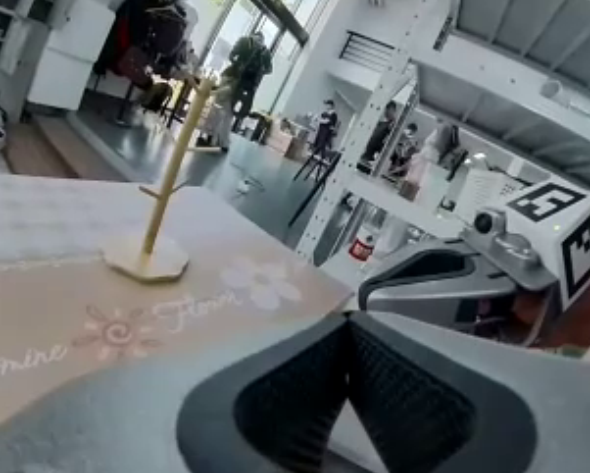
Range to the tree at column 159, row 212 in m?
0.51 meters
I need to know: is the surface at column 151, row 138 over 6 meters from the camera?
No
What's the distance between the surface at column 291, row 252 and the tree at column 159, row 212 in m?
0.40 meters
What's the z-distance of the surface at column 351, row 48 from the camera in m?
5.60 meters
